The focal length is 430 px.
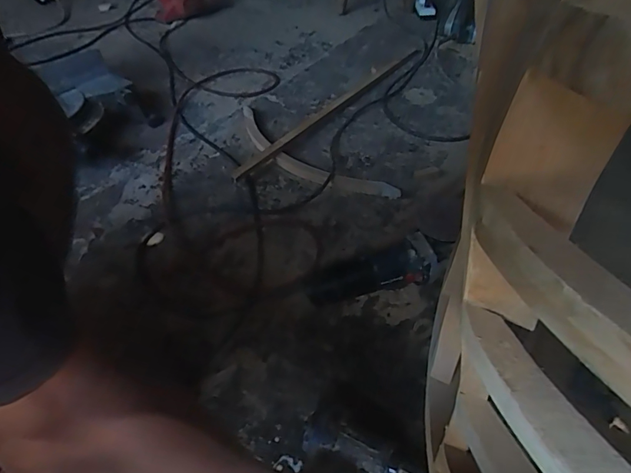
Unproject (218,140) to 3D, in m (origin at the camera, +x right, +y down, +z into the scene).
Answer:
(-0.227, -0.226, 1.040)

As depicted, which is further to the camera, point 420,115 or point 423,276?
point 420,115

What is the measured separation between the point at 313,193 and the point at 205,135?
354mm

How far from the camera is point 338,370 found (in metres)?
0.600

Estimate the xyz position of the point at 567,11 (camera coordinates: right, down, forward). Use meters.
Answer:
(0.082, -0.074, 0.135)

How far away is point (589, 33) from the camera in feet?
0.404

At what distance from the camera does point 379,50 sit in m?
1.416

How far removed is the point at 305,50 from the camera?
1426mm

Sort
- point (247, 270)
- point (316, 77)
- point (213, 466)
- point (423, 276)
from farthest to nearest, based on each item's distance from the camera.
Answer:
point (316, 77) → point (247, 270) → point (423, 276) → point (213, 466)

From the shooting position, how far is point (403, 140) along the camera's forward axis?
98.7cm

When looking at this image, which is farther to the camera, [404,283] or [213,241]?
[213,241]

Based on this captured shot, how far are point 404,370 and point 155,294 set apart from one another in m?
0.402

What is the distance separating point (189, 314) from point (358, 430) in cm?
33.0

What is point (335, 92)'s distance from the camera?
1.145 meters

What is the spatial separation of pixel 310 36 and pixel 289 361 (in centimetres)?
120.9

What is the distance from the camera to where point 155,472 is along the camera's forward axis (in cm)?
25.0

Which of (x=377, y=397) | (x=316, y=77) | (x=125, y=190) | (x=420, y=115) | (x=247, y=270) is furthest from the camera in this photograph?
(x=316, y=77)

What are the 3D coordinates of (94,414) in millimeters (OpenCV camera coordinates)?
(-129, 105, 267)

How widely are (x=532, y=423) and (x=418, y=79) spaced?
1.167 meters

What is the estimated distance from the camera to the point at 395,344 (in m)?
0.623

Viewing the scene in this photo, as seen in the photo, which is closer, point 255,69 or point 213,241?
point 213,241

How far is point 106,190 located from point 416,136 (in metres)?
0.686

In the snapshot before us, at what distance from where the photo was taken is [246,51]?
139.0 cm
